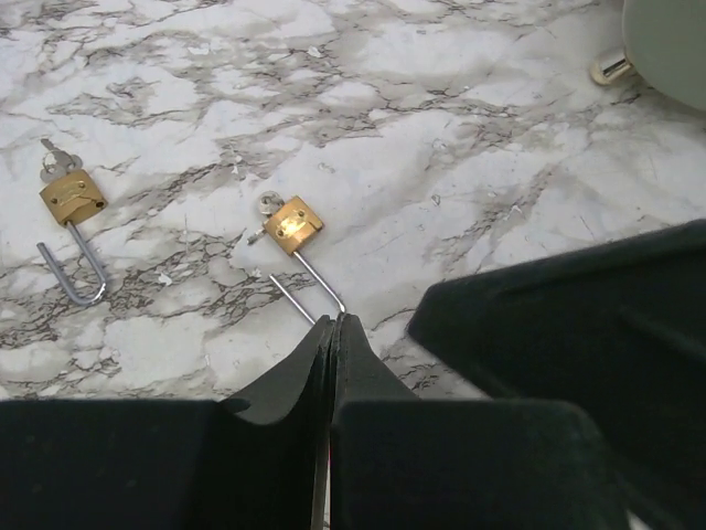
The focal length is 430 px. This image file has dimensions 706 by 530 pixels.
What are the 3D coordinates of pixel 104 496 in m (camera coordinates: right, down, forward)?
(-0.017, 0.016, 0.030)

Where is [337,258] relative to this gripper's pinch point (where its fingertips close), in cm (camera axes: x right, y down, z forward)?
(-0.6, -2.6, 13.0)

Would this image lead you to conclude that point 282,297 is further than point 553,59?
No

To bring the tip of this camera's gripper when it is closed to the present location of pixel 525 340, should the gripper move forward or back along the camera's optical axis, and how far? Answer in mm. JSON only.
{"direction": "back", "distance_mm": 75}

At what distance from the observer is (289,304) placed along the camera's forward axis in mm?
267

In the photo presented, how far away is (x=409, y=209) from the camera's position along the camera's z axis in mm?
296

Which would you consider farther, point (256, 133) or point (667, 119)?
point (667, 119)

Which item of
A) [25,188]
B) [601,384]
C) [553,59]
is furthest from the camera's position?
[553,59]

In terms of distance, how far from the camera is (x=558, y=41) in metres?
0.36

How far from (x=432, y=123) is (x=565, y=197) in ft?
0.36

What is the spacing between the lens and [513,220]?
30.1 cm

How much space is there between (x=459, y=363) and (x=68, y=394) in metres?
0.24

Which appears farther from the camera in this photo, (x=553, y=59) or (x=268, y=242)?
(x=553, y=59)

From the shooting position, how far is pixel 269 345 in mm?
258

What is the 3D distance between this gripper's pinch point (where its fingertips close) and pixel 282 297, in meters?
0.12

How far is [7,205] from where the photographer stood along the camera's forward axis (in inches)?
10.60

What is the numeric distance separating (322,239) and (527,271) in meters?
0.22

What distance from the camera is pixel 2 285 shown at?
25.3cm

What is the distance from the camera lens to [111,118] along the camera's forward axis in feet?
0.97

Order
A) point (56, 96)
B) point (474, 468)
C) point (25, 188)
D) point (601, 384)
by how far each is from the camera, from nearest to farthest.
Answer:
point (474, 468) → point (601, 384) → point (25, 188) → point (56, 96)

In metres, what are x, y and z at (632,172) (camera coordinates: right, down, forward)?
(0.209, -0.074, 0.325)

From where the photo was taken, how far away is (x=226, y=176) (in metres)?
0.29

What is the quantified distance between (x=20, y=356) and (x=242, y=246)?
0.14 meters

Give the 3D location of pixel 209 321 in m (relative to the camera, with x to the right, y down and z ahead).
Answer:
(-0.089, 0.030, 0.259)

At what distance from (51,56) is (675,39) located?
0.43 m

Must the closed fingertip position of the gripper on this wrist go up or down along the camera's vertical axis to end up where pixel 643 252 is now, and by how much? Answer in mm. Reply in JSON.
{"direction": "up", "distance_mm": 21}

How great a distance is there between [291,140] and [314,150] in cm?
1.8
